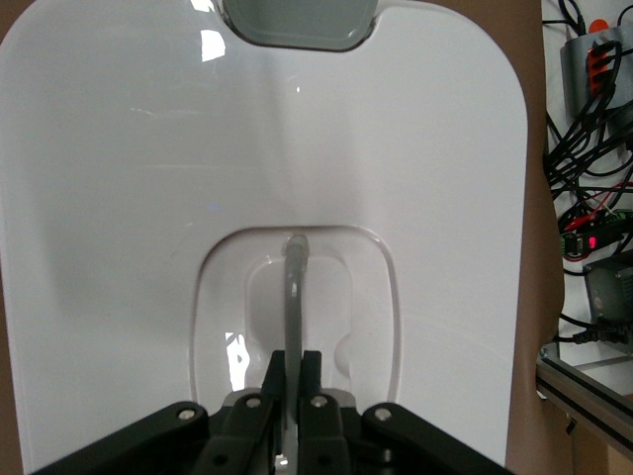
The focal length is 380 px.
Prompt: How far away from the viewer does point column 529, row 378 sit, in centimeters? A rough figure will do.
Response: Approximately 52 cm.

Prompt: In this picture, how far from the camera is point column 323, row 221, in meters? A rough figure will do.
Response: Approximately 0.19 m.

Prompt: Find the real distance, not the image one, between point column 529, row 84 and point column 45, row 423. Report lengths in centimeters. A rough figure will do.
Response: Approximately 57 cm.

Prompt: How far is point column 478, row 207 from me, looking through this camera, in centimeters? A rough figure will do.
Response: Approximately 19 cm.

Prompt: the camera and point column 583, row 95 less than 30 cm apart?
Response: Nope.

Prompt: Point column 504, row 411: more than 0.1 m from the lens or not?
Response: Yep.

